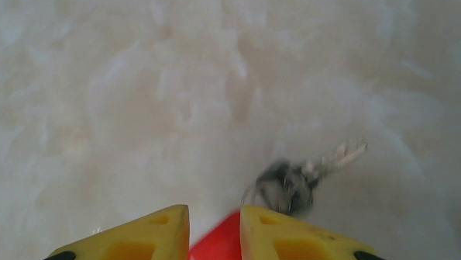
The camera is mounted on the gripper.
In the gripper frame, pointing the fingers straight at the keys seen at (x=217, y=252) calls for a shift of 0.001 meters to the right and 0.046 meters down.
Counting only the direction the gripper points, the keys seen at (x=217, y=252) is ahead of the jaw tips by 0.024 meters.
